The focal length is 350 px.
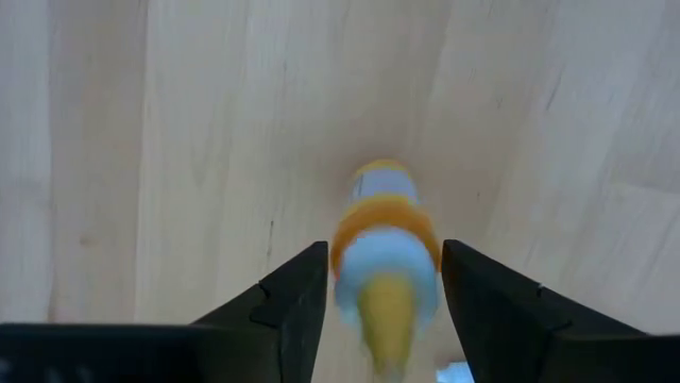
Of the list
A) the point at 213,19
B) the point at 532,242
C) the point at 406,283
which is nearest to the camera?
the point at 406,283

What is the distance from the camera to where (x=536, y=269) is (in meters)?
0.18

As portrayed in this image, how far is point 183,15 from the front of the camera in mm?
156

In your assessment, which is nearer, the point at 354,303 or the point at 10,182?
the point at 354,303

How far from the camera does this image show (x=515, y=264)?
0.605 feet

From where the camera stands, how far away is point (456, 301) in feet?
0.29

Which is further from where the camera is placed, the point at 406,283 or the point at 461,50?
the point at 461,50

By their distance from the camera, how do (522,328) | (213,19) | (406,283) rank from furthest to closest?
(213,19), (406,283), (522,328)

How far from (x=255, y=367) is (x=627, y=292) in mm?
220

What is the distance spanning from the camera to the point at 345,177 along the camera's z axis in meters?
0.17

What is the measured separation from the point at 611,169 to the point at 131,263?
10.08 inches

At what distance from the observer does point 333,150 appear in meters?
0.17

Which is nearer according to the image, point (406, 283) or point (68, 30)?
point (406, 283)

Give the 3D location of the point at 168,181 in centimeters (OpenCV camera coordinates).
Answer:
(-8.9, -0.7, 17.5)

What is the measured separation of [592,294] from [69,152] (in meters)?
0.29

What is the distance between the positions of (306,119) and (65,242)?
0.15 meters

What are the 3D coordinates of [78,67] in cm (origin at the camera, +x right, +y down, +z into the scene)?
(-12.6, -6.1, 16.2)

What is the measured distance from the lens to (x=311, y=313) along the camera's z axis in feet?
0.28

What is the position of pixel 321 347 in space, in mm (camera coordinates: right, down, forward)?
(-13, 88, 198)

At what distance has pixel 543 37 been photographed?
6.19 inches

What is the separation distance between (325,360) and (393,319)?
0.14 meters

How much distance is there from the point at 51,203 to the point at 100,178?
3.1 cm

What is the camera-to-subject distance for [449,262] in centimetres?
9.2
